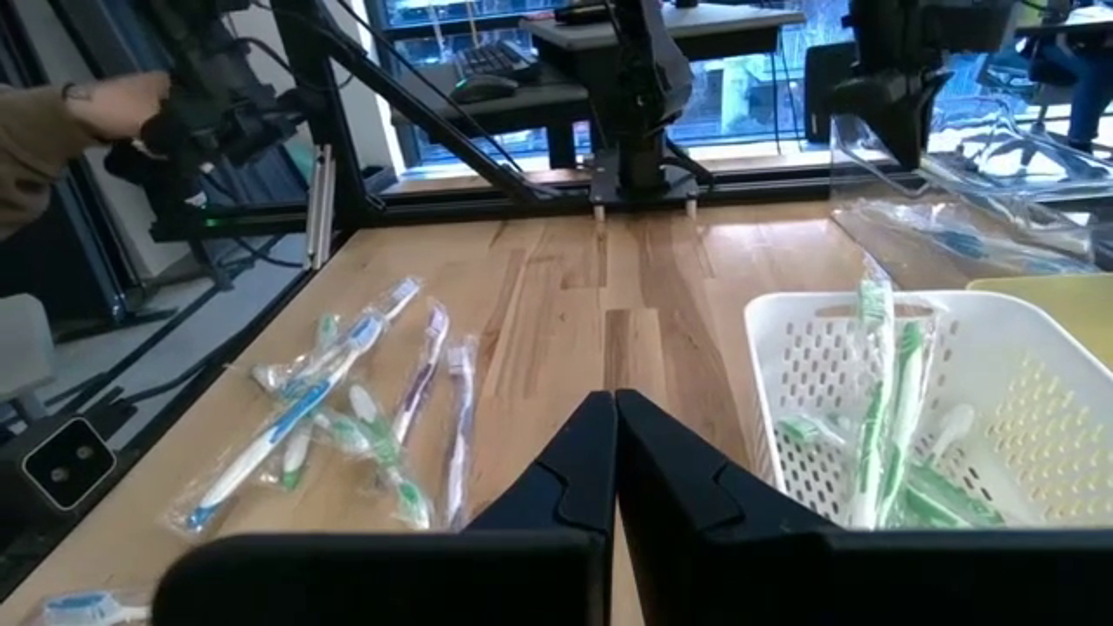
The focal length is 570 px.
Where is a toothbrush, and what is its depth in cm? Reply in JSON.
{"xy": [360, 339], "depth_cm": 42.8}
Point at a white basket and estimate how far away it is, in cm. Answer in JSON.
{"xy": [1014, 367], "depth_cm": 29.4}
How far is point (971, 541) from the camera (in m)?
0.035
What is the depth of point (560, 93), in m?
1.014
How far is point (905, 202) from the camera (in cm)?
54.4
